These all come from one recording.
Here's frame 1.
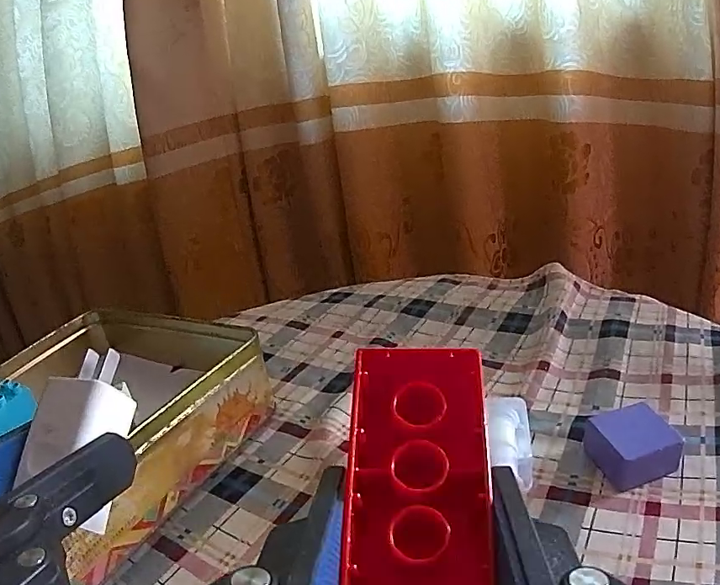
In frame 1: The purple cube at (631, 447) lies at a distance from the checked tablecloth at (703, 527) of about five centimetres.
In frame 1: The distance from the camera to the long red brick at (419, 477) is eleven centimetres.
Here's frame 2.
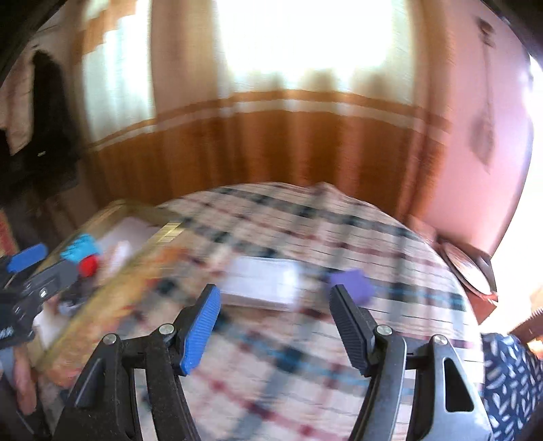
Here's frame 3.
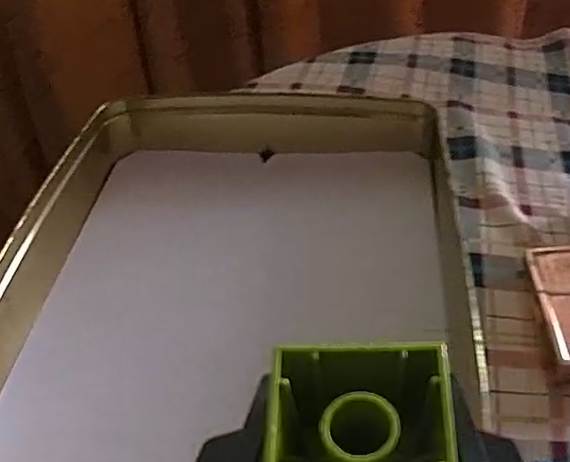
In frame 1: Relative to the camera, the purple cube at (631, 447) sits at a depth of twenty-one centimetres.
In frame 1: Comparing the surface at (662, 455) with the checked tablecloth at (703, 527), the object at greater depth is the surface at (662, 455).
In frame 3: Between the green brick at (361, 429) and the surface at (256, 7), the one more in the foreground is the green brick at (361, 429).
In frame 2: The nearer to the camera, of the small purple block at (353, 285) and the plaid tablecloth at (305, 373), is the plaid tablecloth.
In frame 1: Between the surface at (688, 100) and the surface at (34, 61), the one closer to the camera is the surface at (688, 100).
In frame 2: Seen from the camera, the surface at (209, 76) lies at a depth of fifty-three centimetres.
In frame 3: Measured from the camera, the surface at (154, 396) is twenty-one centimetres away.
